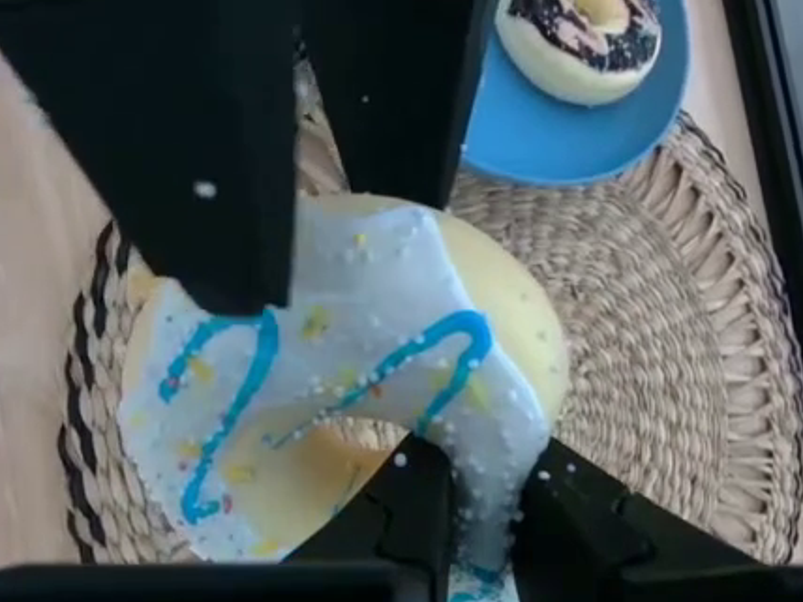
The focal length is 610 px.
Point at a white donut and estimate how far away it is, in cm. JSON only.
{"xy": [582, 40], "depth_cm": 26.2}
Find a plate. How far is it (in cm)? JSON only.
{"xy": [548, 143], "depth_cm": 27.0}
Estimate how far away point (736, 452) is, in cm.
32.5
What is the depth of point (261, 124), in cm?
5.5
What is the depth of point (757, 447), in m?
0.33
